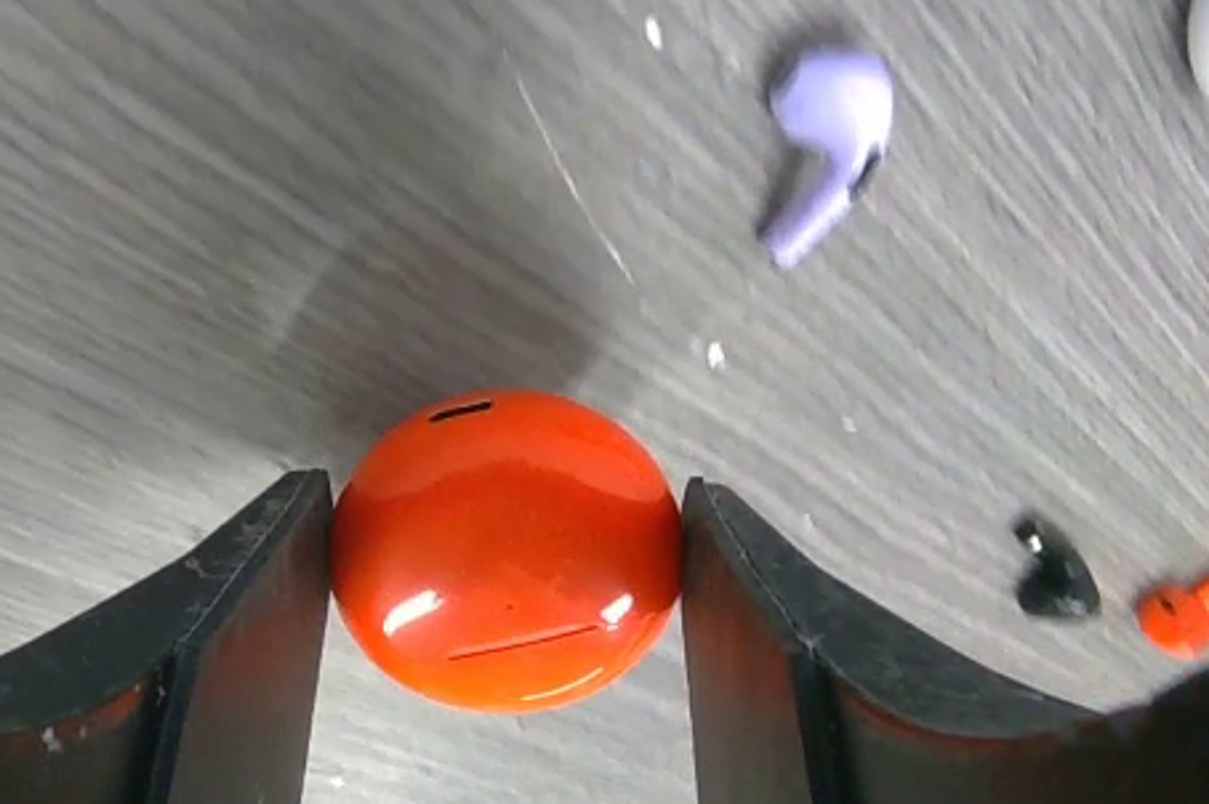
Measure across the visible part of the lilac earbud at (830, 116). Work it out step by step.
Actual size ≈ 2.7 cm
Opposite edges: (823, 235), (834, 49)
Size in pixels = sqrt((834 - 823)^2 + (235 - 49)^2) = 186 px
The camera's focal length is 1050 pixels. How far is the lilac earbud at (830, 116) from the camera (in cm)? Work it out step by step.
Depth = focal length * actual size / size in pixels = 1050 * 2.7 / 186 = 15.2 cm
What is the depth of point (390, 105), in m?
0.133
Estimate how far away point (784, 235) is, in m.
0.157
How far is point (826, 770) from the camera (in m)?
0.078
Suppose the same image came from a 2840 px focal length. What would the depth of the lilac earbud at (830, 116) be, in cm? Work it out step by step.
Depth = focal length * actual size / size in pixels = 2840 * 2.7 / 186 = 41.2 cm
